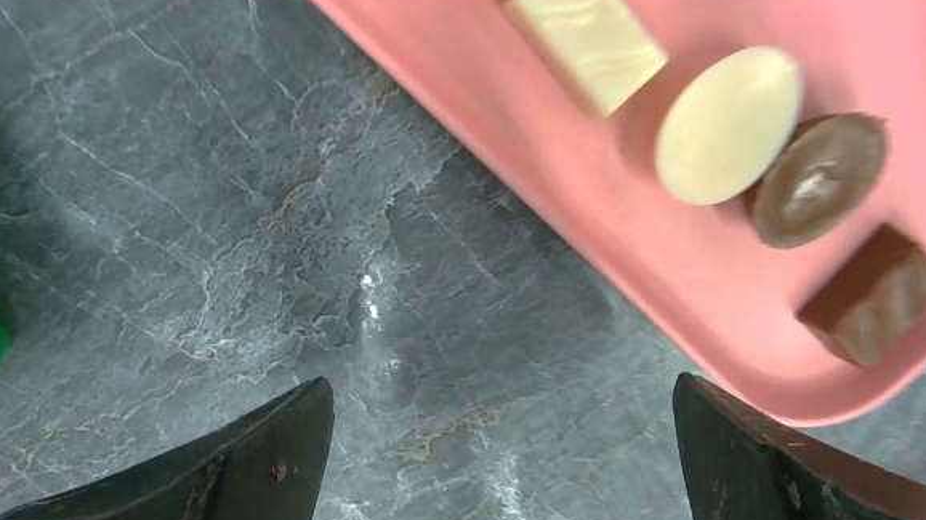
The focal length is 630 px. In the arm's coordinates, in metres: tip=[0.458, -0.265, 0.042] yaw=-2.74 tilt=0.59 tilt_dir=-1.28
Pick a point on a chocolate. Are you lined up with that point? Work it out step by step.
Chocolate: at (889, 284)
Going straight down, the gripper lands at: (495, 351)
Offset right in the image ~ 0.104 m
Offset up in the image ~ 0.021 m
Image right, in the arm's axes = (cos(yaw), sin(yaw)) = (cos(-2.74), sin(-2.74)) = (-0.920, -0.391)
Image up, in the arm's axes = (-sin(yaw), cos(yaw)) = (0.391, -0.920)
Move = offset right * image right + offset up * image up = 0.104 * (-0.920, -0.391) + 0.021 * (0.391, -0.920) = (-0.087, -0.060) m
New position = tip + move = (0.458, -0.265) + (-0.087, -0.060) = (0.371, -0.325) m
Distance to move = sqrt((-0.087)**2 + (-0.060)**2) = 0.106 m
Lined up (within 0.02 m)? 0.106 >= 0.02, so no
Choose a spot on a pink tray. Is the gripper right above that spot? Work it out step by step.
Pink tray: at (875, 7)
Going straight down, the gripper lands at: (495, 351)
Offset right in the image ~ 0.096 m
Offset up in the image ~ 0.090 m
Image right, in the arm's axes = (cos(yaw), sin(yaw)) = (cos(-2.74), sin(-2.74)) = (-0.920, -0.391)
Image up, in the arm's axes = (-sin(yaw), cos(yaw)) = (0.391, -0.920)
Move = offset right * image right + offset up * image up = 0.096 * (-0.920, -0.391) + 0.090 * (0.391, -0.920) = (-0.053, -0.120) m
New position = tip + move = (0.458, -0.265) + (-0.053, -0.120) = (0.405, -0.385) m
Distance to move = sqrt((-0.053)**2 + (-0.120)**2) = 0.131 m
Lined up (within 0.02 m)? 0.131 >= 0.02, so no
